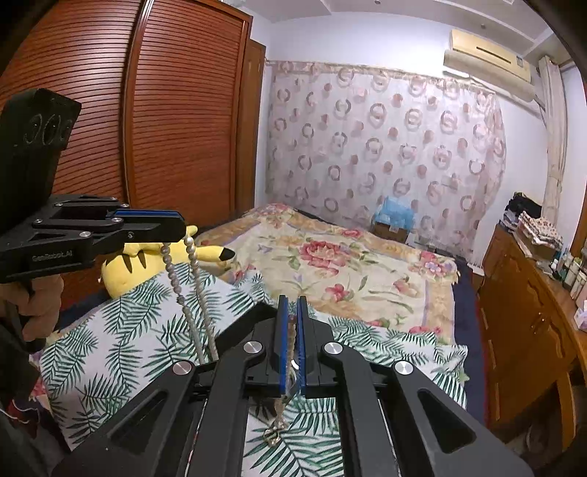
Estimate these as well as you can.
what is the distance from camera to the point at (x=214, y=290) minus the distance to the point at (x=100, y=230)
Use inches. A rough figure will do.

Around 14 inches

Work out how far the point at (x=258, y=319) is from the camera's viewpoint. Use inches. A rough figure will do.

Around 14 inches

If you measured straight from the point at (x=214, y=290) to the point at (x=442, y=314) with a ruler, what would you get in inches? A rough figure will do.

Around 36 inches

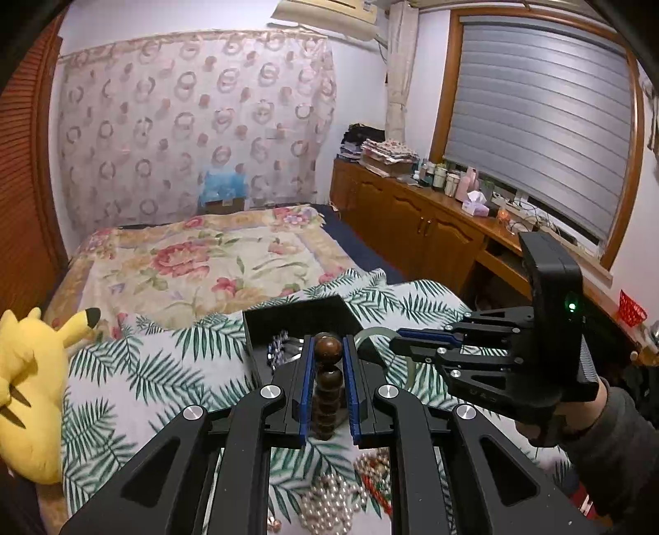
what is the distance from camera to the point at (x=390, y=198) minus the distance to the point at (x=264, y=241)
Use inches. A rough figure will do.

Around 20 inches

Work out how far the point at (x=491, y=148) is from the camera's viewpoint. Use inches. A rough figure will do.

Around 51 inches

If you measured straight from the point at (x=390, y=198) to the point at (x=513, y=188) with a ruler, what would you get in inches? A rough figure will do.

Around 35 inches

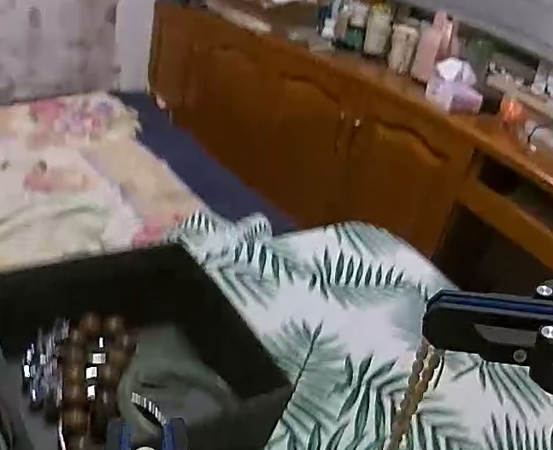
what is the distance from camera to the point at (x=308, y=199) minus the distance to the point at (x=169, y=272)
Use inches. A rough figure will do.

Around 55 inches

Work out how far the point at (x=524, y=308) is from the camera's viewpoint. Use inches. A rough figure will do.

Around 7 inches

If you measured straight from the point at (x=73, y=85) to the point at (x=524, y=308) with a ruler, what would you get in inches? A rough figure will do.

Around 84 inches

